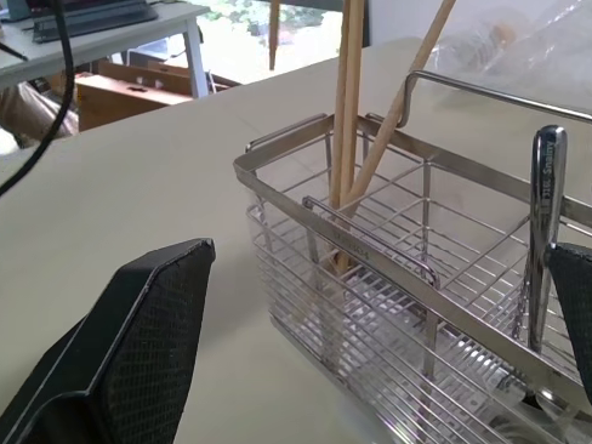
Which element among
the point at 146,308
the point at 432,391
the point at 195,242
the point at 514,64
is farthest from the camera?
the point at 514,64

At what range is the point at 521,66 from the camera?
563mm

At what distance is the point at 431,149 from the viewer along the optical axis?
252mm

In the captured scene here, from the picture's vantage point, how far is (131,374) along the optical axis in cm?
6.4

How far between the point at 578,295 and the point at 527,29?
62.9 centimetres

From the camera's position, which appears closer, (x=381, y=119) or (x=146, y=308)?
(x=146, y=308)

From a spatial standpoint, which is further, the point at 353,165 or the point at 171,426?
the point at 353,165

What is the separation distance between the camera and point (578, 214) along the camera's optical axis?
205 millimetres

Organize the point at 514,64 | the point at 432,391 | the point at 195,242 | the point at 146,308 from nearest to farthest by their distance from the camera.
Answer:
1. the point at 146,308
2. the point at 195,242
3. the point at 432,391
4. the point at 514,64

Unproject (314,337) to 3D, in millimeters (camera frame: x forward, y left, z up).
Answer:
(318, -13, -77)

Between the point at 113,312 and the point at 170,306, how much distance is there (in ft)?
0.038

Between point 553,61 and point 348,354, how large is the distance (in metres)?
0.489

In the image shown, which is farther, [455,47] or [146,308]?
[455,47]

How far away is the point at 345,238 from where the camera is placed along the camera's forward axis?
0.212 metres

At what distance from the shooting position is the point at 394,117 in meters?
0.261

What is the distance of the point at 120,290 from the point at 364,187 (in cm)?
22.4

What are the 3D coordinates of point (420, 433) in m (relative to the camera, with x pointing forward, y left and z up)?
(0.249, -0.066, -0.112)

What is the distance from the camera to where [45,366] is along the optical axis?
61mm

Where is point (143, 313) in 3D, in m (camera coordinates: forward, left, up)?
(0.069, 0.022, -0.013)

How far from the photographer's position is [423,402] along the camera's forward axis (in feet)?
0.759

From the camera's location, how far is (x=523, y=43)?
1.862 feet

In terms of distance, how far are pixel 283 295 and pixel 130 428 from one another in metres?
0.250
